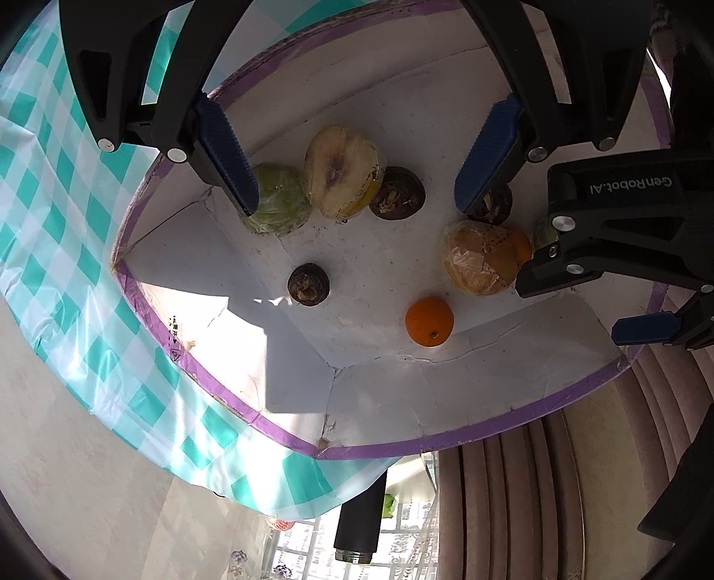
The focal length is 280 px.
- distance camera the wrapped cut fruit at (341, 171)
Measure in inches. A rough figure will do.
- Maybe 6 inches.
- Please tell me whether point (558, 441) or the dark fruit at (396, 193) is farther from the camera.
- Point (558, 441) lies farther out.
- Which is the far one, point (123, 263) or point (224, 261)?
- Point (224, 261) is deeper.
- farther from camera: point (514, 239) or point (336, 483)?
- It's point (336, 483).
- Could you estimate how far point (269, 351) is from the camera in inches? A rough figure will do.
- Somewhere near 10 inches.
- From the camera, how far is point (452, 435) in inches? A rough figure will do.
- Around 8 inches.
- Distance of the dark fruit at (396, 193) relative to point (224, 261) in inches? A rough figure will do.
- Approximately 6 inches.
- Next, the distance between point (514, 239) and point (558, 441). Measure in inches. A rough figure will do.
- Around 26 inches.
